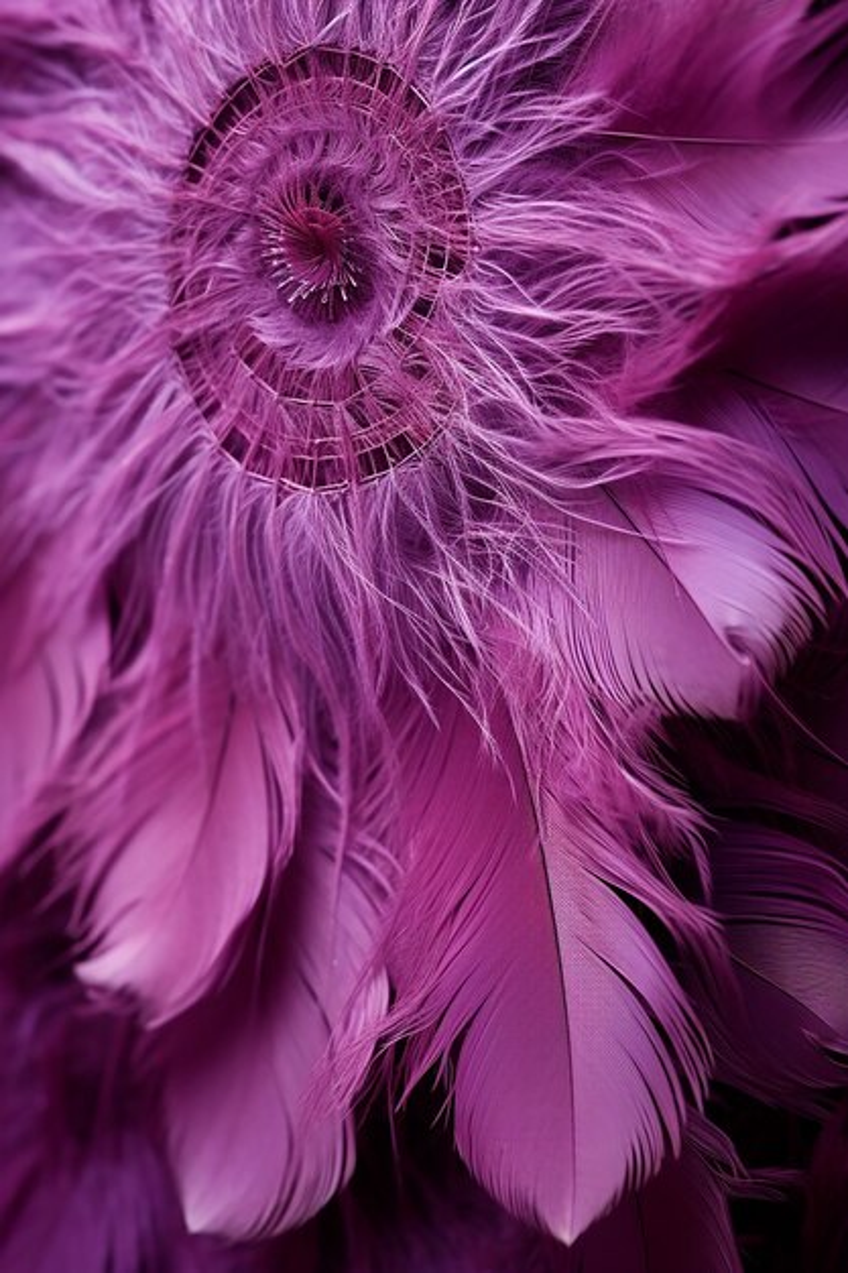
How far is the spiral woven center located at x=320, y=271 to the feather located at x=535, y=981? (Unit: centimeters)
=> approximately 13.0 centimetres
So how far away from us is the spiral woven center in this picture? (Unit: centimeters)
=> approximately 32.9 centimetres
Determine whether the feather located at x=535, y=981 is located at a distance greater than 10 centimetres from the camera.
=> yes
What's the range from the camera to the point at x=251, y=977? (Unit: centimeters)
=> approximately 32.5 centimetres
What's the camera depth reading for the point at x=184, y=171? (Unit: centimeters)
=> approximately 32.3 centimetres
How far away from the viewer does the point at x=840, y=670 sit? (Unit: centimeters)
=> approximately 34.2 centimetres
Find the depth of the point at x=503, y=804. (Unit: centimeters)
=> approximately 33.1 centimetres
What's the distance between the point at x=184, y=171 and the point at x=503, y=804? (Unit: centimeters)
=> approximately 12.4 centimetres
